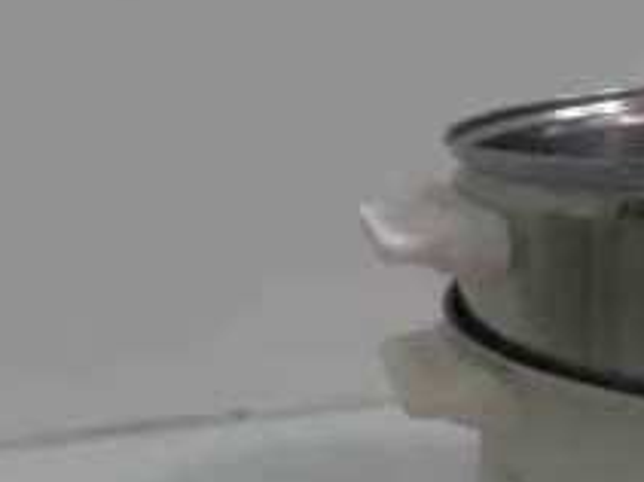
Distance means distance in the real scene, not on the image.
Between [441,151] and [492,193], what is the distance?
13.91 inches

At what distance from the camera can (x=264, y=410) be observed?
0.72 metres

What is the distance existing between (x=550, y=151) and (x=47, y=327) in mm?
370

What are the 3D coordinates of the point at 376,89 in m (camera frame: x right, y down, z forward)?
(0.035, -0.098, 0.689)

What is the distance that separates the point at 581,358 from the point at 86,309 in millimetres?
436

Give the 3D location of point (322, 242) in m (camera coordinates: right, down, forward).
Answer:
(-0.001, 0.002, 0.704)

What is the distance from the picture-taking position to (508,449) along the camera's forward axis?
36.6 cm

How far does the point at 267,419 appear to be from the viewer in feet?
2.34

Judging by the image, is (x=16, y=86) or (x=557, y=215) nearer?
(x=557, y=215)

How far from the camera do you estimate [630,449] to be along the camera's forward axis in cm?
31.9

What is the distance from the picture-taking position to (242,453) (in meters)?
0.66

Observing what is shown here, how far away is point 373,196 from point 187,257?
0.13 meters

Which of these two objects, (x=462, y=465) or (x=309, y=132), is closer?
(x=462, y=465)

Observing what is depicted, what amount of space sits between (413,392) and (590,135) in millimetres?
188

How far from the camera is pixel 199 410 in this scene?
2.343 feet

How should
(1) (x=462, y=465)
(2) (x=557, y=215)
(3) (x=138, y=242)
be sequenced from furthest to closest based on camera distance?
1. (3) (x=138, y=242)
2. (1) (x=462, y=465)
3. (2) (x=557, y=215)

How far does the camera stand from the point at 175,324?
2.295 feet

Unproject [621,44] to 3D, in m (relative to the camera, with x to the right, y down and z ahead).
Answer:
(0.199, -0.130, 0.709)

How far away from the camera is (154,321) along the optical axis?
2.286 feet

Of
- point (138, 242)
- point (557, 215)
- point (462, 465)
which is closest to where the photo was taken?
point (557, 215)

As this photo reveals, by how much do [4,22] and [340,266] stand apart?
10.71 inches

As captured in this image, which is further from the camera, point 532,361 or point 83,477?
point 83,477

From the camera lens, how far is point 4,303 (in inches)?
26.71
